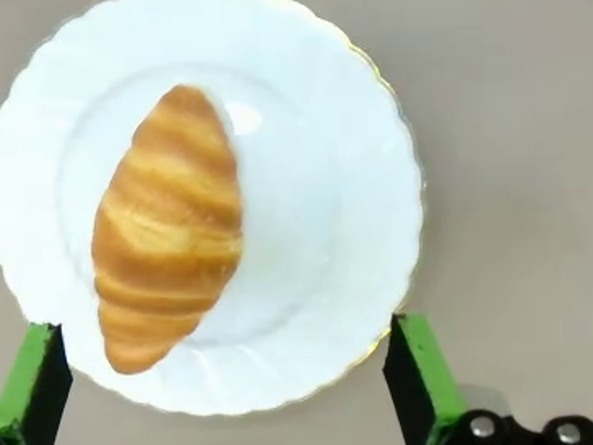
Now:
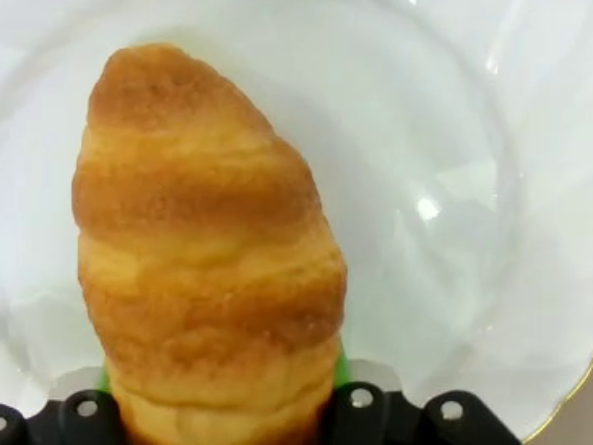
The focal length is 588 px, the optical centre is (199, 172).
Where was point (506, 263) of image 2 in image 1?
[325, 257]
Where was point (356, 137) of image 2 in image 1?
[262, 161]
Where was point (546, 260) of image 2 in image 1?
[349, 264]
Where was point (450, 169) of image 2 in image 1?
[304, 193]
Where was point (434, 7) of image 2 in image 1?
[314, 112]
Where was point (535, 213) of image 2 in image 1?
[346, 234]
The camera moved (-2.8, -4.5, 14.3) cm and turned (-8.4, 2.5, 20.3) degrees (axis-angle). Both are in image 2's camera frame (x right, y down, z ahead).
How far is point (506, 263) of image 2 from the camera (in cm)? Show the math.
Match in image 1: (325, 257)
Lens distortion: too large to triangulate
Estimated depth ~ 13.8 cm
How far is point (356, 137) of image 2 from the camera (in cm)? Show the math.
Match in image 1: (262, 161)
Lens distortion: small
Without the rotation = (262, 161) rotated by (8.4, -2.5, -20.3) degrees = (214, 59)
Disparity in x = 214 - 356 = -142 px
Pixels from centre = 214 - 199 = 15 px
Depth = (focal length * move right - pixels from centre * move ahead) / disparity = (588 * (-2.8) - 15 * 14.3) / (-142) = (-1646.4 - 214.5) / (-142) = -1860.9 / (-142) = 13.1 cm
